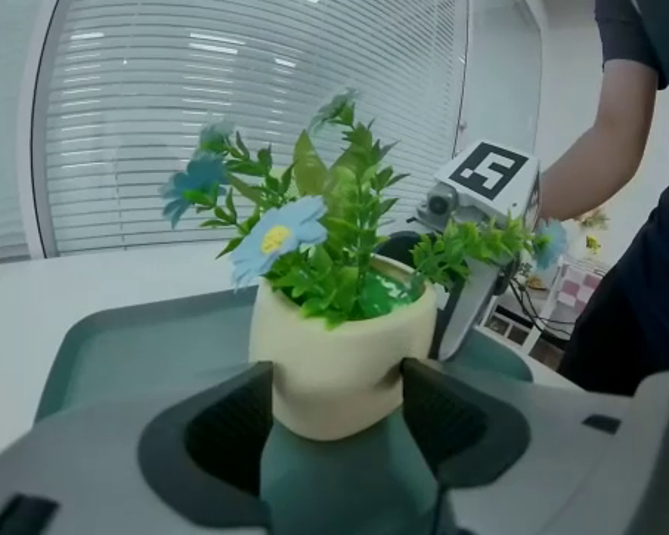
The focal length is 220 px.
What is the distance between the camera and the pot at <335, 361>? [centimetres] Answer in JSON. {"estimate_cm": 8.6}
Give me the range from the camera to point <355, 201>. [centimetres] Answer in JSON. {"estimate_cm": 10.0}
Does the camera see point <344, 79> from a shorter distance than point <408, 356>? Answer in JSON. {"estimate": false}
distance camera point <302, 380>
[centimetres] Answer in JSON. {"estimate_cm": 9.0}
need distance point <352, 64> to the pot at <335, 361>
[centimetres] Answer in JSON. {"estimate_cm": 51.2}
